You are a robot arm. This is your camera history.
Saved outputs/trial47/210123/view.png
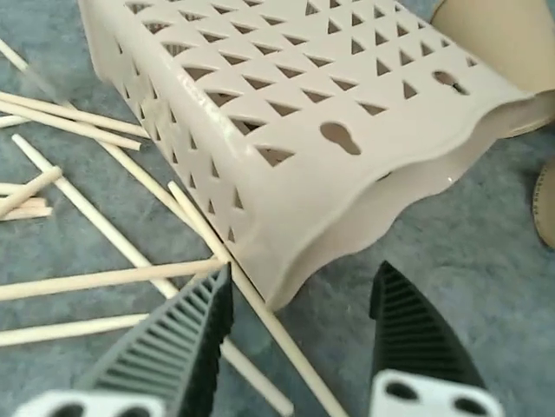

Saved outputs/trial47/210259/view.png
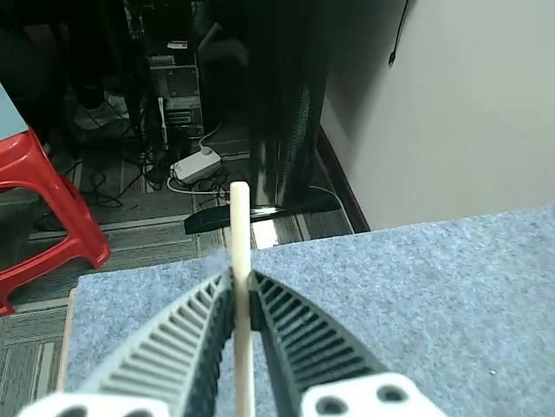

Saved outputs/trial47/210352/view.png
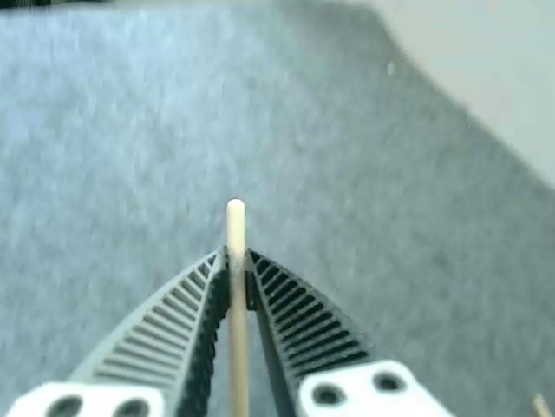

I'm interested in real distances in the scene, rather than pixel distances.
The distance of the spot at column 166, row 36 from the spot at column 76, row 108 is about 12.2 cm.
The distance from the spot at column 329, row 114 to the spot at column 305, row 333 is 30.1 cm.
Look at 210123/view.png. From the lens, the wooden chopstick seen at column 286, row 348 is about 17.6 cm away.
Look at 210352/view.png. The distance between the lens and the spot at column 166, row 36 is 34.0 cm.
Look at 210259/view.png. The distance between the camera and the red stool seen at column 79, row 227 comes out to 93.8 cm.
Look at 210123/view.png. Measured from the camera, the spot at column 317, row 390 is 16.7 cm away.
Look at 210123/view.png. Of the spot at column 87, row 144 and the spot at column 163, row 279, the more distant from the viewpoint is the spot at column 87, row 144.
